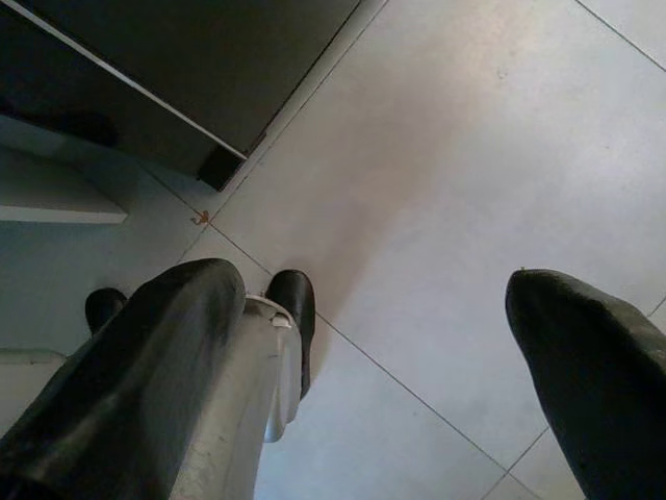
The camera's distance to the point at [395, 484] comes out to 62.9 cm.
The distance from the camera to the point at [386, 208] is 60.2 cm.
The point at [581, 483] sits 7.5 cm from the camera.
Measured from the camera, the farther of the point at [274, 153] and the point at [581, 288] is the point at [274, 153].
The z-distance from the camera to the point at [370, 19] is 58.5 cm.
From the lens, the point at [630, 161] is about 58.6 cm away.
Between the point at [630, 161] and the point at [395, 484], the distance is 57.4 cm.
